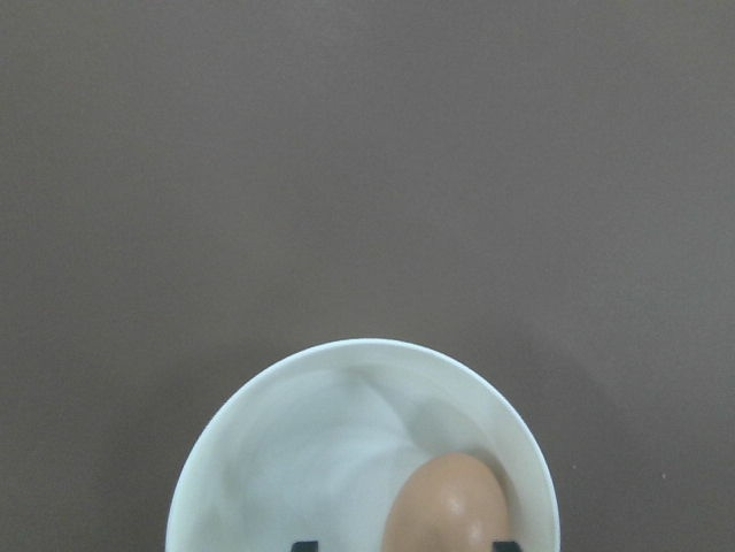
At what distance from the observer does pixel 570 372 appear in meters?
0.22

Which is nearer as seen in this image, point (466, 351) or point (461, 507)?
point (461, 507)

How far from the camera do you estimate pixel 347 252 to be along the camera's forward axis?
0.709 ft

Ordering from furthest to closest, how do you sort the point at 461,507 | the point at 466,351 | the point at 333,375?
1. the point at 466,351
2. the point at 333,375
3. the point at 461,507

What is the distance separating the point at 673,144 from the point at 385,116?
0.433 ft

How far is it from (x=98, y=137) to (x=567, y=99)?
0.650 ft

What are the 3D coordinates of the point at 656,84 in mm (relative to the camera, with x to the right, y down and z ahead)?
(132, -89, 244)

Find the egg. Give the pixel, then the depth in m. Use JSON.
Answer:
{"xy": [447, 506], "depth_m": 0.177}

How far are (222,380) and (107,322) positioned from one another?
0.05m

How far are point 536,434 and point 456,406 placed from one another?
4.9cm

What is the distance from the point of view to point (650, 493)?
0.22m

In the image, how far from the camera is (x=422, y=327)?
0.709 feet

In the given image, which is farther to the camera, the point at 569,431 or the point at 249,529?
the point at 569,431

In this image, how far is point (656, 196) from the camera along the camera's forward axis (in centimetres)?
23.7

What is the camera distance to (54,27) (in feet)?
0.70

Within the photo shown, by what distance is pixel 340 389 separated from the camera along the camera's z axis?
0.20 m

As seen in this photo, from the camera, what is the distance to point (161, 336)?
203 mm

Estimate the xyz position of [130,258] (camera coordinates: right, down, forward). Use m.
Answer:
(-0.091, -0.008, 0.205)

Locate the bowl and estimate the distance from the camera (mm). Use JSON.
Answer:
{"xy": [231, 461], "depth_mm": 184}
